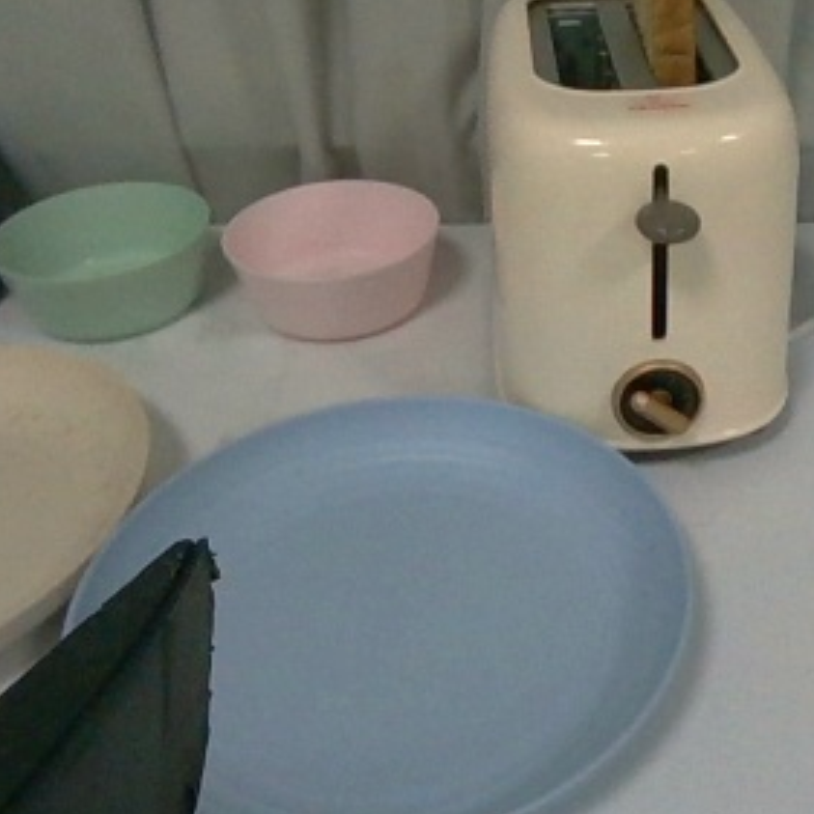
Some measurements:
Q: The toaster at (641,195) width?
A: Approximately 0.126 meters.
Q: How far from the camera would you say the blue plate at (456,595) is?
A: Approximately 0.444 meters.
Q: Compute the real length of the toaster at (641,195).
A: Approximately 0.179 meters.
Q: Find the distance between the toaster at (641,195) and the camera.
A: Approximately 0.447 meters.
